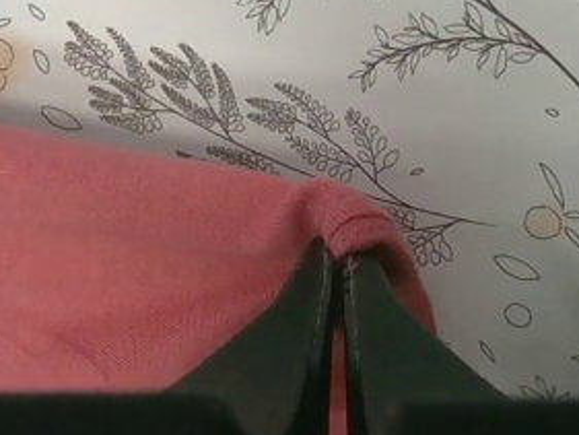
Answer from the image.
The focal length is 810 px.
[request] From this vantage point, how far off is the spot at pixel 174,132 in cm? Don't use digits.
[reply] Twenty centimetres.
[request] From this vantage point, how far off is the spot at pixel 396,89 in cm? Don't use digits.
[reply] Nineteen centimetres.
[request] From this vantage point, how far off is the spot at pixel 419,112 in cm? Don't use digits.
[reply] Nineteen centimetres.
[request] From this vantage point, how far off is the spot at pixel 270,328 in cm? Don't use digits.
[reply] Ten centimetres.
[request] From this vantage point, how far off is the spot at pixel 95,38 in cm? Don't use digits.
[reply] Twenty centimetres.
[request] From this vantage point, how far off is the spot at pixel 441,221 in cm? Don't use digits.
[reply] Nineteen centimetres.
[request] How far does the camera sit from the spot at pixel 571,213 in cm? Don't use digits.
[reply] Eighteen centimetres.
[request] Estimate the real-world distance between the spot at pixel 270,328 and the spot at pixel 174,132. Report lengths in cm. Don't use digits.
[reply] Eleven centimetres.
